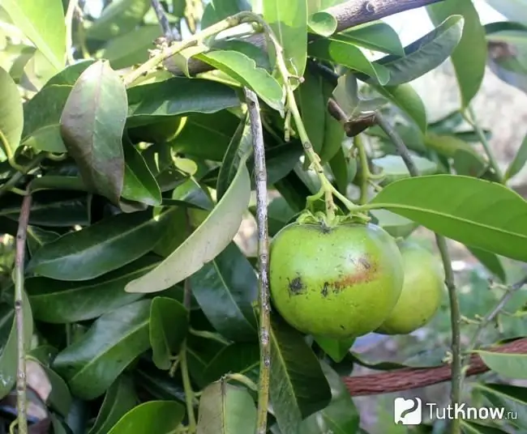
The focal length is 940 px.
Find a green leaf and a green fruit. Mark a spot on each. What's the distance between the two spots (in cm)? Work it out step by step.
Green leaf: pixel (100, 246), depth ≈ 67.3 cm
Green fruit: pixel (334, 278), depth ≈ 56.4 cm
Offset across the image ≈ 16.0 cm
Depth offset = 67.3 − 56.4 = 10.9 cm
Distance = √(offset across the image² + depth offset²) = √(16.0² + 10.9²) = 19.4 cm
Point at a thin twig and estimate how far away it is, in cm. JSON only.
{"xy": [483, 142], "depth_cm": 81.8}
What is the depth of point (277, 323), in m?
0.631
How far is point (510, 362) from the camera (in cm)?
70.7
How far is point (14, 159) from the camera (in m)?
0.632
